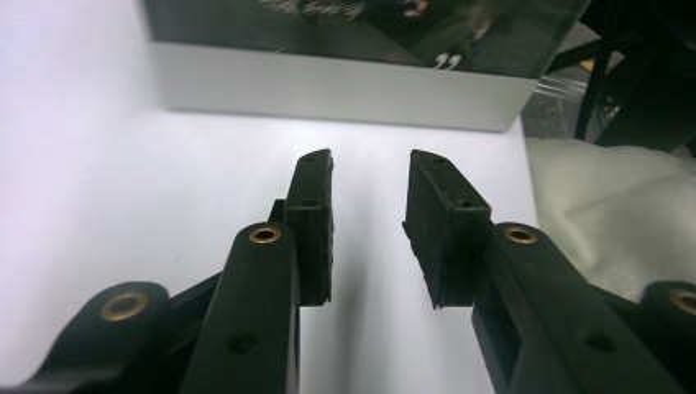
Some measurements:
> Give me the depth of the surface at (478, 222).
The camera is 0.079 metres from the surface at (478, 222).
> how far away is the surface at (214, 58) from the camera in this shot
It's 0.134 metres away.
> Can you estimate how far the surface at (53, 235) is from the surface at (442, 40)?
Approximately 0.154 metres.
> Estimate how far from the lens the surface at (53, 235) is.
Roughly 0.119 metres from the viewpoint.
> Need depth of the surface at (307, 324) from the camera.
About 0.120 metres.
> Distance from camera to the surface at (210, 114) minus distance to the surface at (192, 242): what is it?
Close to 0.026 metres.
